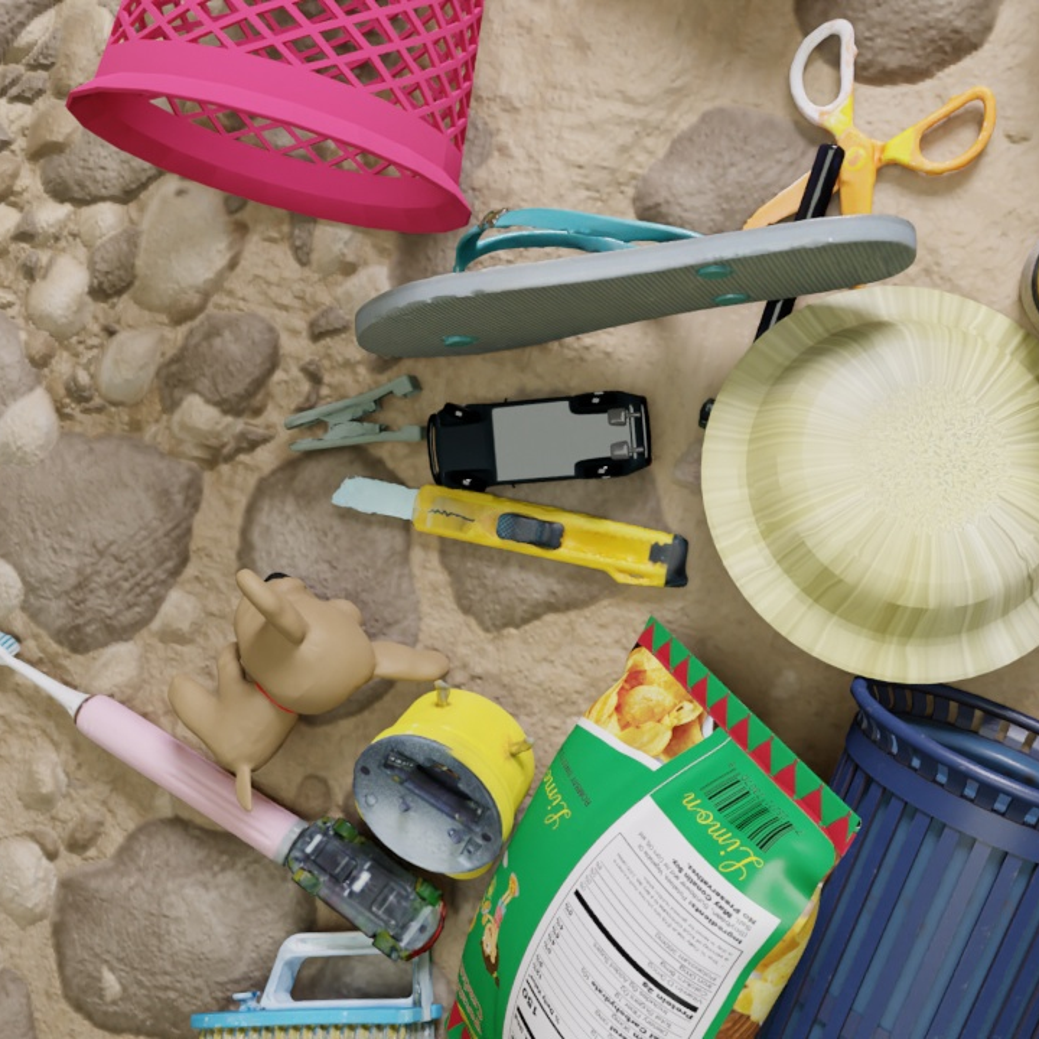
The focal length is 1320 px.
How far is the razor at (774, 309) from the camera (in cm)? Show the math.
Edge pixels: (831, 144), (704, 428)
Real span across the line of sight ~ 14.6 cm
Span in the image = sqrt((831 - 704)**2 + (428 - 144)**2) = 311 px
Distance = focal length * real span / span in the image = 1320 * 14.6 / 311 = 62.0 cm
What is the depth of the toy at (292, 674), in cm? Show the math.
Edge pixels: (237, 801), (448, 658)
Real span across the line of sight ~ 13.0 cm
Span in the image = sqrt((448 - 237)**2 + (801 - 658)**2) = 255 px
Distance = focal length * real span / span in the image = 1320 * 13.0 / 255 = 67.3 cm
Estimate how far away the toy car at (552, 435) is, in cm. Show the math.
Edge pixels: (428, 450), (650, 432)
Real span across the line of sight ~ 11.1 cm
Span in the image = sqrt((650 - 428)**2 + (450 - 432)**2) = 223 px
Distance = focal length * real span / span in the image = 1320 * 11.1 / 223 = 65.7 cm
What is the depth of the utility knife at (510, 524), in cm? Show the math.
Edge pixels: (335, 490), (685, 566)
Real span across the line of sight ~ 18.3 cm
Span in the image = sqrt((685 - 335)**2 + (566 - 490)**2) = 358 px
Distance = focal length * real span / span in the image = 1320 * 18.3 / 358 = 67.5 cm
